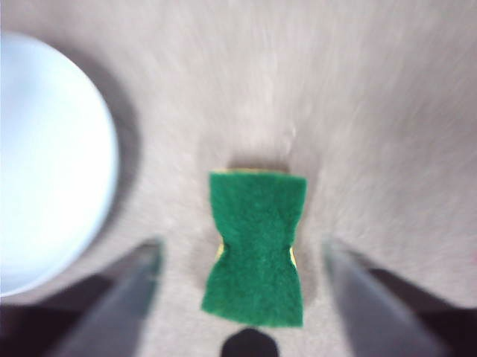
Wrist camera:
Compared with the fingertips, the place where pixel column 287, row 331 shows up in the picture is lower.
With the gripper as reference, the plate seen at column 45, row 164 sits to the left.
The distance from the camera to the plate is 272 millimetres.
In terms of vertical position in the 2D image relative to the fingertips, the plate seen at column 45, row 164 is further up.
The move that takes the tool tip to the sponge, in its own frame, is 9 millimetres to the right, 48 millimetres down and 71 millimetres forward.
